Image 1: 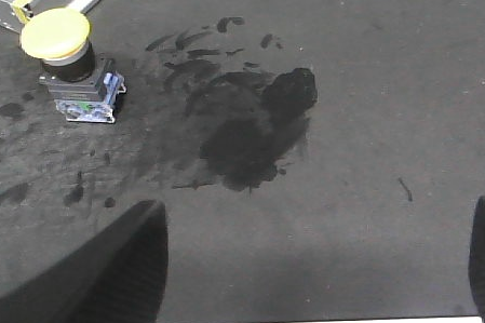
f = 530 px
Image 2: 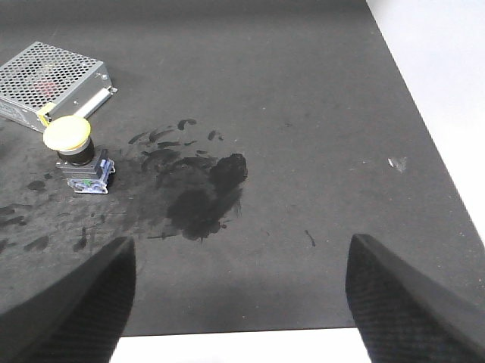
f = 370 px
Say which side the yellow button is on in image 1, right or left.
left
